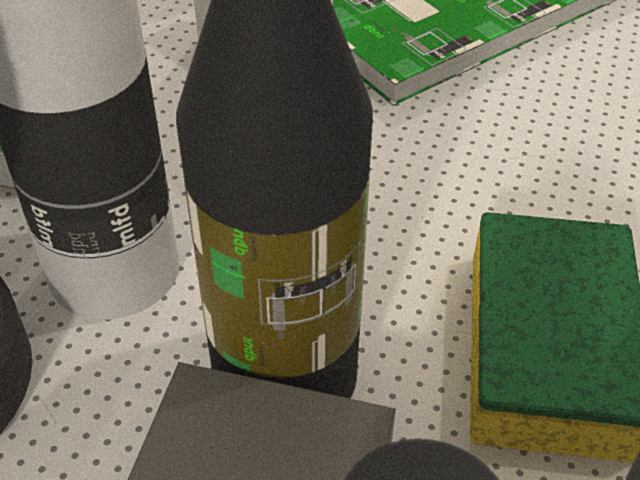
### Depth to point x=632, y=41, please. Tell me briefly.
In this image, the depth of point x=632, y=41 is roughly 53.8 centimetres.

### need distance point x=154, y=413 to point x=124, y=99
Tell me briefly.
The estimated distance from point x=124, y=99 to point x=154, y=413 is 12.6 centimetres.

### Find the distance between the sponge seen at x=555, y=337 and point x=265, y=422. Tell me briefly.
Point x=265, y=422 lies at a distance from the sponge seen at x=555, y=337 of about 12.0 centimetres.

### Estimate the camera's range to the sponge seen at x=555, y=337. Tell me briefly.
The sponge seen at x=555, y=337 sits 35.0 centimetres from the camera.

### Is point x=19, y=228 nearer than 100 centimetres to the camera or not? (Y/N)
Y

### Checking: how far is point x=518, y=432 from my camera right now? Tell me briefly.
The z-distance from the camera to point x=518, y=432 is 34.1 centimetres.

